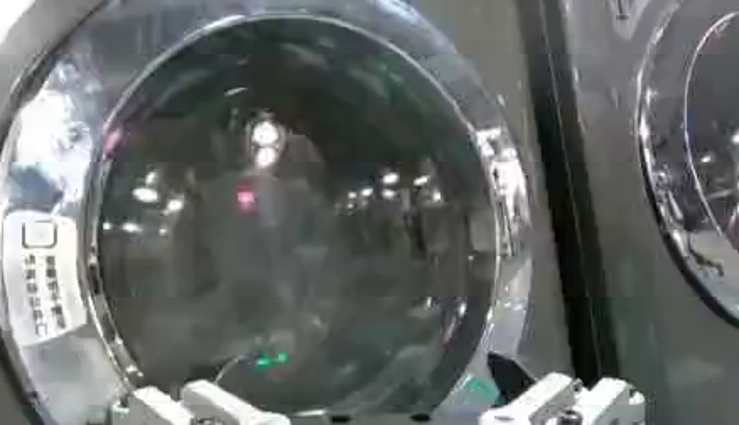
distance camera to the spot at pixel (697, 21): 85.7 centimeters.
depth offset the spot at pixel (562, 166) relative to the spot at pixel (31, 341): 32.9 centimeters.
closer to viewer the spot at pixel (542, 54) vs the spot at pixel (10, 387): The spot at pixel (10, 387).
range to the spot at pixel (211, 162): 57.2 centimeters.
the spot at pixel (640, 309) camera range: 72.4 centimeters.
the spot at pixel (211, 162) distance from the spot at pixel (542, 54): 47.7 centimeters.
